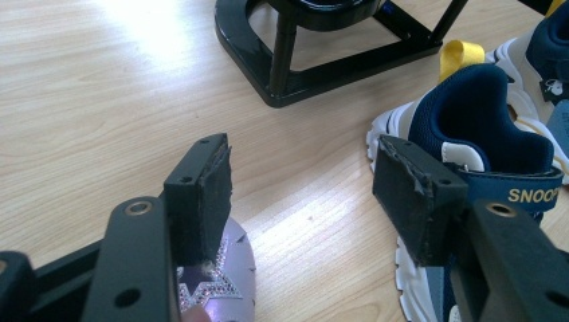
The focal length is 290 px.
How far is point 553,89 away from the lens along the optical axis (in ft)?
0.930

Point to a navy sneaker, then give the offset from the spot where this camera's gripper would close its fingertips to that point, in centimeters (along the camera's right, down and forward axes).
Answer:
(483, 121), offset (14.2, -2.4, 10.4)

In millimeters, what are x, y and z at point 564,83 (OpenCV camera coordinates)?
(270, -74, 279)

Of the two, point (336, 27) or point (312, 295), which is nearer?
point (312, 295)

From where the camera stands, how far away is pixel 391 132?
0.245 m

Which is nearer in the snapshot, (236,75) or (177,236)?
(177,236)

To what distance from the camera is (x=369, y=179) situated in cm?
25.7

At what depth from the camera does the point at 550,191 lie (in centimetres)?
15.4

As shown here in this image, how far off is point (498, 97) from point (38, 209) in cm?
33.0

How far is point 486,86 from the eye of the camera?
198mm

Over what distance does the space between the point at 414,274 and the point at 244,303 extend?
0.116 metres

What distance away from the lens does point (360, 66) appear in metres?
0.329

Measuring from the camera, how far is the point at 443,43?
0.403m

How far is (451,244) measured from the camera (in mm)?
78

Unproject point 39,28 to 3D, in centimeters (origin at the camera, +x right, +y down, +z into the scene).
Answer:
(-25.6, -13.9, 30.3)

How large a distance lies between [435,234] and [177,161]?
0.676 feet

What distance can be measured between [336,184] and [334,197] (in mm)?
13

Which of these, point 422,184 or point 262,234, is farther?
point 262,234
